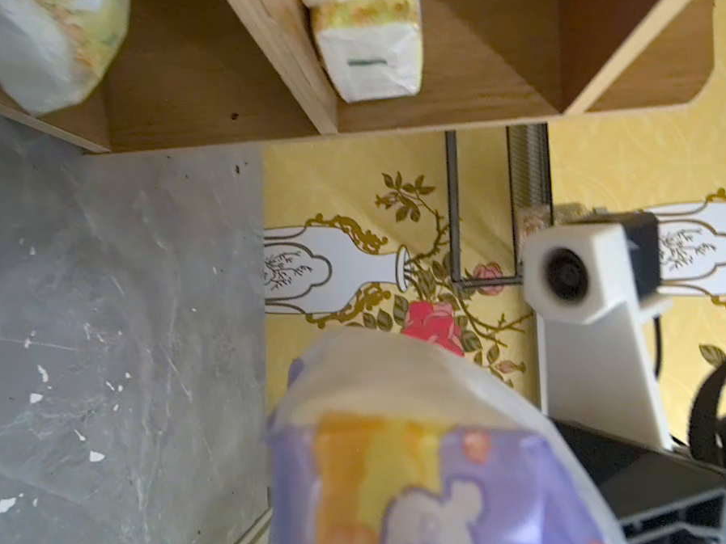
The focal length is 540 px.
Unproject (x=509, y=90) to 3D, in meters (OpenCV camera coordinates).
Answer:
(0.090, -0.104, 0.338)

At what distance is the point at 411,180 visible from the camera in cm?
83.6

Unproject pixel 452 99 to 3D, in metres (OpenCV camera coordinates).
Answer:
(0.055, -0.100, 0.342)

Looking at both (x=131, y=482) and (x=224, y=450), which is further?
(x=224, y=450)

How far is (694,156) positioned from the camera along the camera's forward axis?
798 millimetres

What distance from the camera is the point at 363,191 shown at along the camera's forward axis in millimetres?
842

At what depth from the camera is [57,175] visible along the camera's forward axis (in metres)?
0.340

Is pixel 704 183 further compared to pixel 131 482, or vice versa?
pixel 704 183

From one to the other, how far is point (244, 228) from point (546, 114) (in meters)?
0.447

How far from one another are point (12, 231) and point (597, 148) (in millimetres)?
763

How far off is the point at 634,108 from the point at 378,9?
0.177 meters

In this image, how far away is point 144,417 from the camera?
0.423 meters

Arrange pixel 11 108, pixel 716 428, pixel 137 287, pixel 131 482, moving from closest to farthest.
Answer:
1. pixel 716 428
2. pixel 11 108
3. pixel 131 482
4. pixel 137 287

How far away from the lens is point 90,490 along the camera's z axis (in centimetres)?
34.8

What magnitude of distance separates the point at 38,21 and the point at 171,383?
30.7cm

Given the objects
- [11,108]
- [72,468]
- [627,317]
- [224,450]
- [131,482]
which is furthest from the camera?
[224,450]

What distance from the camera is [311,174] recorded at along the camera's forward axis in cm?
85.2

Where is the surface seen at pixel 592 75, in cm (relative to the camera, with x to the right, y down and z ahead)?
(11.7, -9.3, 28.0)

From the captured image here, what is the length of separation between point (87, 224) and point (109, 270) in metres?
0.037

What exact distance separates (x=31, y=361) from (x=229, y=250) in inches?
13.48

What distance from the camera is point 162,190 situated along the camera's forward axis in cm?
47.5

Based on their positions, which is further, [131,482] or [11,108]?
[131,482]

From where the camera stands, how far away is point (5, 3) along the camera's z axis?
222 millimetres
